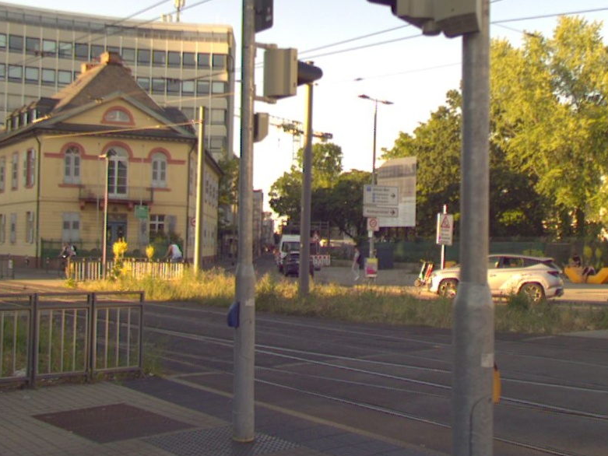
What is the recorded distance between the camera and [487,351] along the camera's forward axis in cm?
1249

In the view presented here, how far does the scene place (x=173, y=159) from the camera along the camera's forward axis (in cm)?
5337

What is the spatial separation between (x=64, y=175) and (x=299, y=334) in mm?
40099

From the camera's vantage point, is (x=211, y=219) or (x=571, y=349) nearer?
(x=571, y=349)

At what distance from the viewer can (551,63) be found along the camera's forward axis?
6738 centimetres

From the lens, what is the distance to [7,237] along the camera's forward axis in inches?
2229

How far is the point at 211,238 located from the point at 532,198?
30219 mm

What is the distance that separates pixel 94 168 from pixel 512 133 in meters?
38.2

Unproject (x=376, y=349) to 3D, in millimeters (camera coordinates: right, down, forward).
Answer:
(1150, 1861, 12309)

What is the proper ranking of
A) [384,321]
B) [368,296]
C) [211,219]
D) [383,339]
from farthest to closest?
1. [211,219]
2. [368,296]
3. [384,321]
4. [383,339]

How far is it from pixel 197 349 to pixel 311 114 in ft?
34.0

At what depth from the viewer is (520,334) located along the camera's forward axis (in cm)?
1508

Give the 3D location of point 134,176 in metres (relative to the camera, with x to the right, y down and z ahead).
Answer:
(-11.38, -3.38, 52.48)

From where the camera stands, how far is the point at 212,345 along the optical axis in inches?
496

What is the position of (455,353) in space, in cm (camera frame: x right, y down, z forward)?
(235, 189, 1200)

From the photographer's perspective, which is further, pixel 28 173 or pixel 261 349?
pixel 28 173

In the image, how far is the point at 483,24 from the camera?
2.81 meters

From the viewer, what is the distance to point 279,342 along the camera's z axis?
13117 millimetres

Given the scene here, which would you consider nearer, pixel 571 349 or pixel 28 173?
pixel 571 349

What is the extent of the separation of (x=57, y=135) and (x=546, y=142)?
37776mm

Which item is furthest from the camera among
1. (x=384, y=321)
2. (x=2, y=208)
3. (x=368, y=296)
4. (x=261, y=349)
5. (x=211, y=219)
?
(x=211, y=219)

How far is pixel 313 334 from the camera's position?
14.5m

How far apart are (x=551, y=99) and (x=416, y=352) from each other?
57.0 metres
